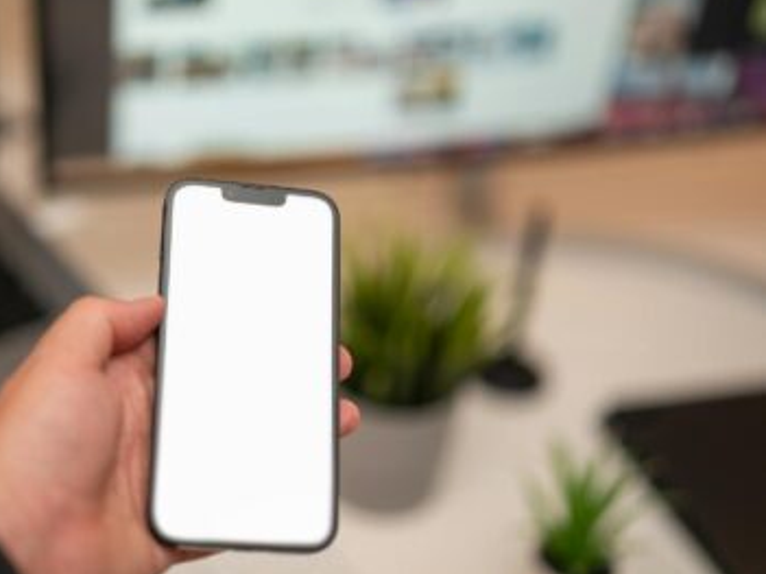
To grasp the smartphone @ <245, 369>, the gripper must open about 7.6 centimeters.
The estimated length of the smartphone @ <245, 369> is 15.4 centimeters.
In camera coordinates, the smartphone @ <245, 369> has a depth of 79.0 centimeters.
